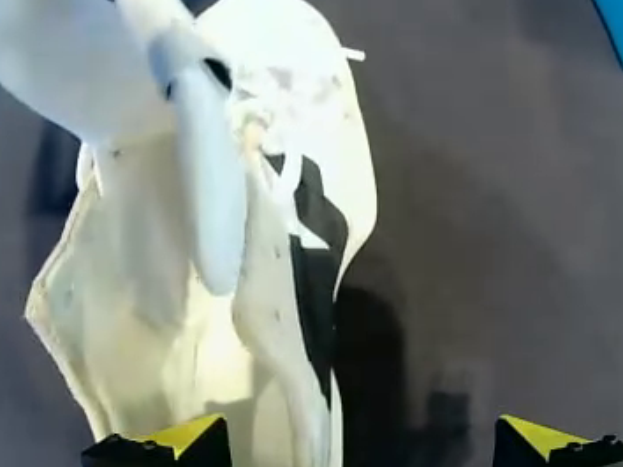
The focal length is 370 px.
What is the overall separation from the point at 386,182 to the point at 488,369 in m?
0.114

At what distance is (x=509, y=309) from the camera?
0.174 meters

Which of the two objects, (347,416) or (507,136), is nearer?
(347,416)

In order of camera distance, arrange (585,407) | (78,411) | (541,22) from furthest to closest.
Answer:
1. (541,22)
2. (78,411)
3. (585,407)

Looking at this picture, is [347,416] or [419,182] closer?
[347,416]

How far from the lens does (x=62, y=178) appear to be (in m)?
0.212

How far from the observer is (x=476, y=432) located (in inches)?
6.33

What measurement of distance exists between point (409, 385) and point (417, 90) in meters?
0.167

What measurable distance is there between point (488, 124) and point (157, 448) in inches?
8.75

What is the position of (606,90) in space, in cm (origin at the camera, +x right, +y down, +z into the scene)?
(21.2, -11.9, 19.9)

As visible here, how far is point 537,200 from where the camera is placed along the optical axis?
0.608 feet

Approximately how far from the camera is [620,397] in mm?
154

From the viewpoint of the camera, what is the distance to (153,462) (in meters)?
0.068

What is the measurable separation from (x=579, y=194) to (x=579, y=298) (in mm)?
65

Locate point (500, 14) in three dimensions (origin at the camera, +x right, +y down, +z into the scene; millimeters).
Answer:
(131, -171, 217)

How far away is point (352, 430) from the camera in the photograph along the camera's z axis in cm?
16.8

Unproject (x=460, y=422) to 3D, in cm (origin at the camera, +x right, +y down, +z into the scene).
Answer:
(7.6, 9.7, 16.3)

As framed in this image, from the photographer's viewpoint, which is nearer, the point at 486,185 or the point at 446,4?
the point at 486,185

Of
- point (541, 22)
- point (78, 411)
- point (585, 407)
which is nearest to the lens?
point (585, 407)

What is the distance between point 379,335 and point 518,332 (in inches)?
3.03

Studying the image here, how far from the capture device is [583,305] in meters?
0.170

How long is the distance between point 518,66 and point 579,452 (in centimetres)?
23.5

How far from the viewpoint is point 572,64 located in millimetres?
205
